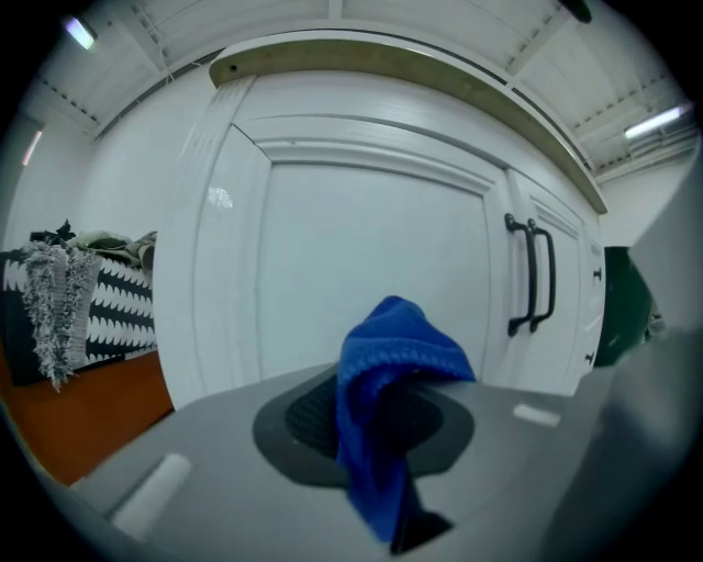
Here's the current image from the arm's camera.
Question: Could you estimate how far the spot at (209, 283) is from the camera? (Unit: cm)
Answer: ~9.7 centimeters

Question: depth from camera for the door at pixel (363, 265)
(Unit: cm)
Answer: ~11.2 centimeters

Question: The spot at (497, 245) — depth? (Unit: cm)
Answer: ~12.5 centimeters

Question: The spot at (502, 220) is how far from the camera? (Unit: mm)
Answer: ~125 millimeters

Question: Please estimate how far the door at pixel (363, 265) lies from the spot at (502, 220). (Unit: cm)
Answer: ~14.9 centimeters

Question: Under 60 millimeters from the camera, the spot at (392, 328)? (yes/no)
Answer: No

